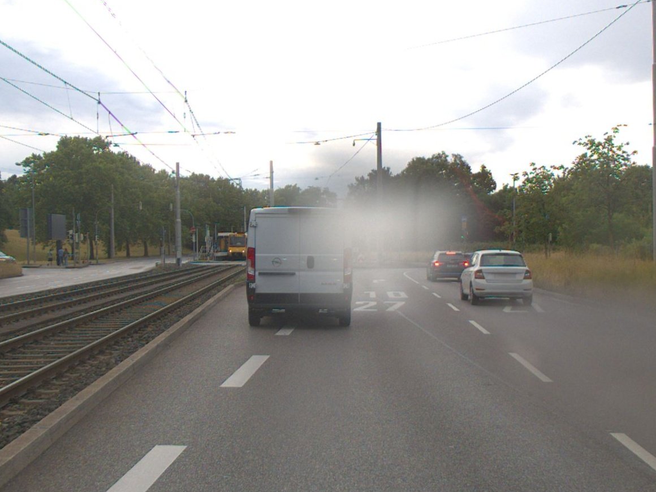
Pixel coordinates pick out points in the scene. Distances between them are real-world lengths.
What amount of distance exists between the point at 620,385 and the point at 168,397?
4747 mm

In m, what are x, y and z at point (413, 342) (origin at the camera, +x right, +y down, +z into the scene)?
(1.28, 1.39, 13.71)

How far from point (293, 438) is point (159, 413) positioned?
62.6 inches

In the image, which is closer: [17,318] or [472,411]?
[472,411]

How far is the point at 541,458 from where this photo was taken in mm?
6445

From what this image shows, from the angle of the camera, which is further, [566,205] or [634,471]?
[566,205]

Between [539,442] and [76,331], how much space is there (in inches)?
450

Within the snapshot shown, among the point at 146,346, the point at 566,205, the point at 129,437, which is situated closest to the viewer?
the point at 129,437

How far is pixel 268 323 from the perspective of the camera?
55.4 feet

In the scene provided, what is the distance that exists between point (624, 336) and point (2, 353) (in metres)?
9.82

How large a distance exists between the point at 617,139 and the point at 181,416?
35997 millimetres

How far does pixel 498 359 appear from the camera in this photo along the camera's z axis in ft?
39.1

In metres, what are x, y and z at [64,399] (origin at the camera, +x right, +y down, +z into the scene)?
(-2.27, 1.26, 7.85)

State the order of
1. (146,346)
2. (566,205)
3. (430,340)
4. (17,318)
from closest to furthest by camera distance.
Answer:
(146,346), (430,340), (17,318), (566,205)

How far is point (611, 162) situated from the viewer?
39.8m

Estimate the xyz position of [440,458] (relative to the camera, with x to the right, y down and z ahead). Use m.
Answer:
(0.79, 1.42, 6.39)

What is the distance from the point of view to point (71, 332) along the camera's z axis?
16541 mm

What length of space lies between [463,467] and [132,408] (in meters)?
3.46

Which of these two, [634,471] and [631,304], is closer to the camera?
[634,471]

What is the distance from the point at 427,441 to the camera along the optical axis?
6899 millimetres

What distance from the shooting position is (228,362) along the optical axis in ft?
37.6

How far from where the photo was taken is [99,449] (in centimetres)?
657

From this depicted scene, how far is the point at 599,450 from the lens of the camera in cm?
664
